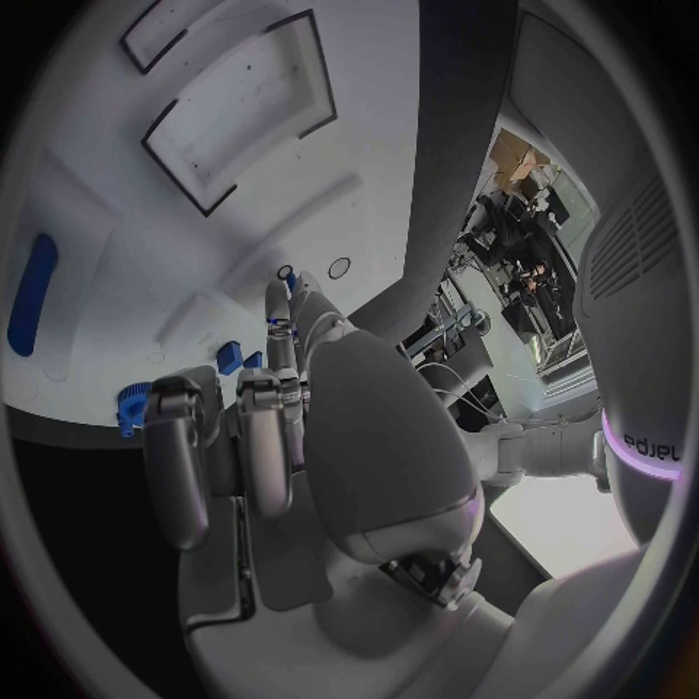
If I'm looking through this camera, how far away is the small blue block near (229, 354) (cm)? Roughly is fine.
15 centimetres
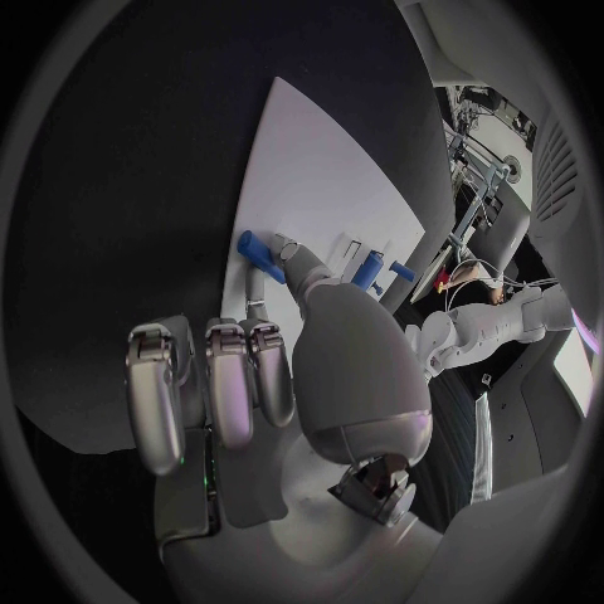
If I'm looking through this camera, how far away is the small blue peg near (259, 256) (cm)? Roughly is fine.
12 centimetres
